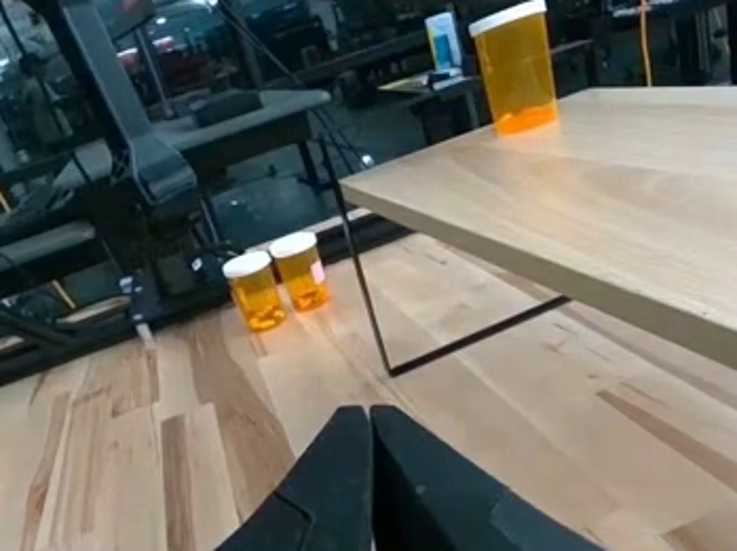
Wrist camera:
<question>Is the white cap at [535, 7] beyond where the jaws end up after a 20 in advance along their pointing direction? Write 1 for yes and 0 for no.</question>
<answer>0</answer>
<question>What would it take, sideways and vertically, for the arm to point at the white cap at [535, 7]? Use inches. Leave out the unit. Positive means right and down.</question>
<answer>(4.6, -3.3)</answer>
